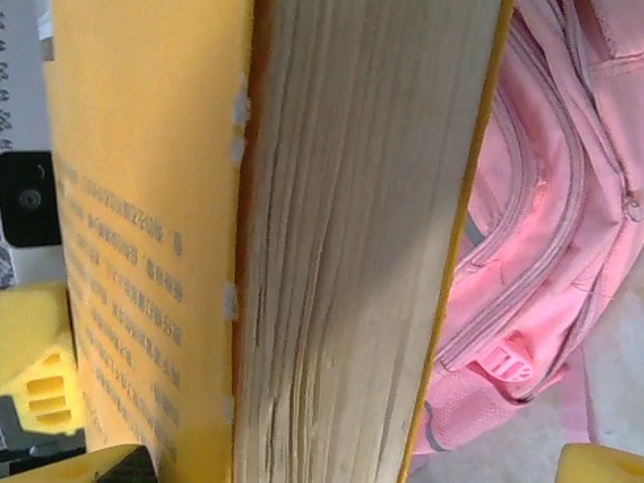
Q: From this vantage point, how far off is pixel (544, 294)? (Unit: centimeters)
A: 31.7 centimeters
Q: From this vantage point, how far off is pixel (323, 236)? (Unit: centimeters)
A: 7.0 centimeters
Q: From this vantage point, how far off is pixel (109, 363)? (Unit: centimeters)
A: 12.7 centimeters
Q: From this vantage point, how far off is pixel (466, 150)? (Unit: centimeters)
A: 7.6 centimeters
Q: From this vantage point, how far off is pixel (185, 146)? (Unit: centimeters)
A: 7.4 centimeters
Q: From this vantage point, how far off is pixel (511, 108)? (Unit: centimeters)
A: 31.4 centimeters
